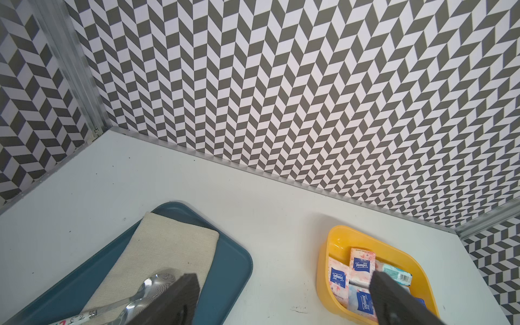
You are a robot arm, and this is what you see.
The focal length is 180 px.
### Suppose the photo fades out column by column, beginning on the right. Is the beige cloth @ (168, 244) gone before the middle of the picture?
No.

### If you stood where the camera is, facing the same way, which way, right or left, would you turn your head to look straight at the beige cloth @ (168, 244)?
Left.

